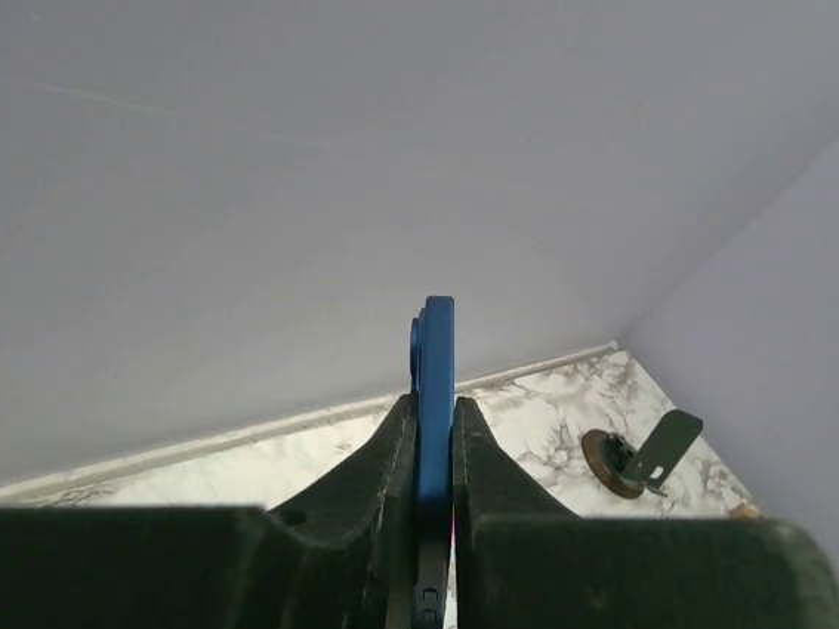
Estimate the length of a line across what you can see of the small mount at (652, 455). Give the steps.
True span ~ 10.8 cm
Edges: (594, 470), (688, 447)
Apparent span = sqrt((688 - 594)**2 + (470 - 447)**2) = 97 px
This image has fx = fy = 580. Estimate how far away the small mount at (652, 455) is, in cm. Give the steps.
Distance from the camera = focal length * true span / apparent span = 580 * 10.8 / 97 = 64.6 cm
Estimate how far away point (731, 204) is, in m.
0.741
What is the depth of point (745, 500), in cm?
84.5
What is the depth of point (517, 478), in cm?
9.1
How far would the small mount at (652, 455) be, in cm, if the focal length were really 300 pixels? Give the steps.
Distance from the camera = focal length * true span / apparent span = 300 * 10.8 / 97 = 33.4 cm
